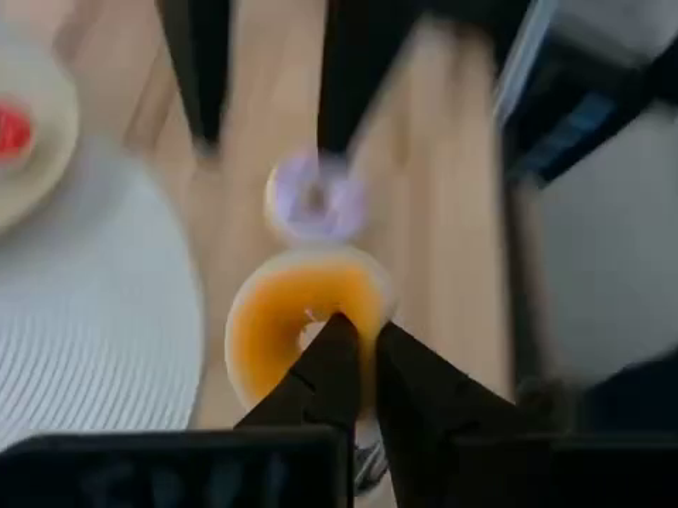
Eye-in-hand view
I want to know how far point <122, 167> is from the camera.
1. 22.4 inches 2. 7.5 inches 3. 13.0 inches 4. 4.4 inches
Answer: 3
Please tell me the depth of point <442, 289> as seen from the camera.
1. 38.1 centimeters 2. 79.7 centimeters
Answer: 1
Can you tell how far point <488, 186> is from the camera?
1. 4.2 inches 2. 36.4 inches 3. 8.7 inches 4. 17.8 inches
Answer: 4
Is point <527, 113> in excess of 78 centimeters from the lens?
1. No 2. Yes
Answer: 1
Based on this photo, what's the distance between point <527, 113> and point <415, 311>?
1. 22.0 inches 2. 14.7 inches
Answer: 2
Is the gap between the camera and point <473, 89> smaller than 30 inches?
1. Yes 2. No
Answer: 1
